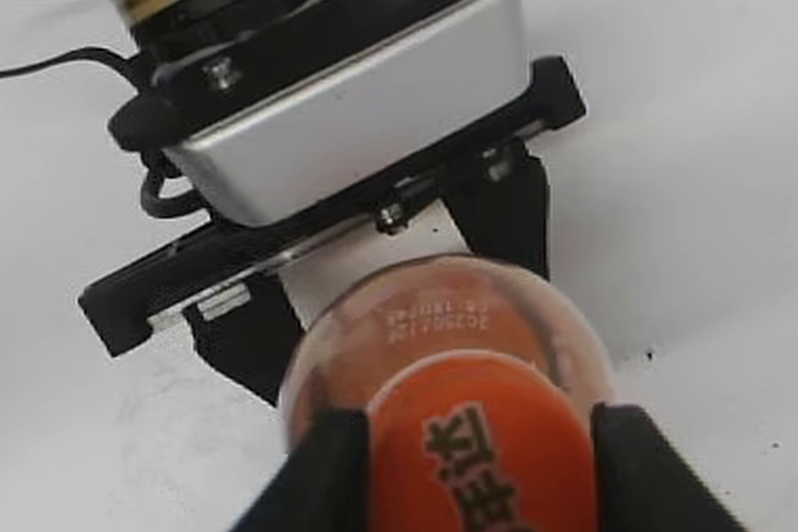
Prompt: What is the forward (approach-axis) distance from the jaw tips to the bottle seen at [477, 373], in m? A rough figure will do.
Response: Along the gripper's pointing direction, the bottle seen at [477, 373] lies ahead of the fingertips by 0.01 m.

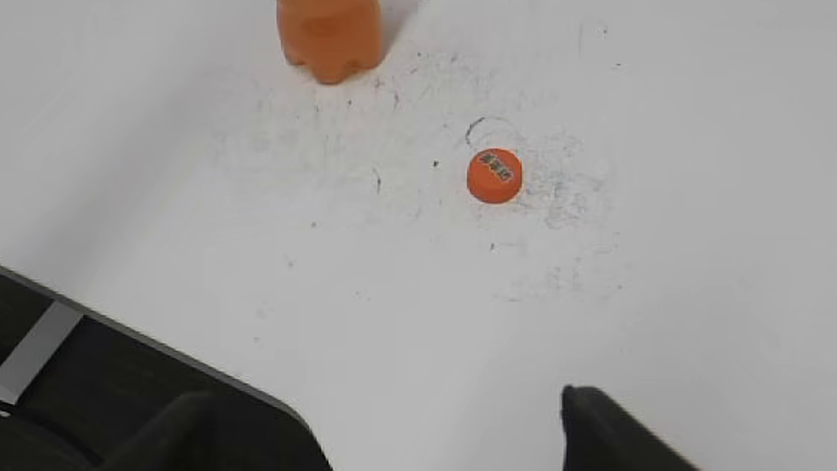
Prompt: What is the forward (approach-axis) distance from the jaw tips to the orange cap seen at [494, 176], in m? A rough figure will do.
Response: Along the gripper's pointing direction, the orange cap seen at [494, 176] lies ahead of the fingertips by 0.28 m.

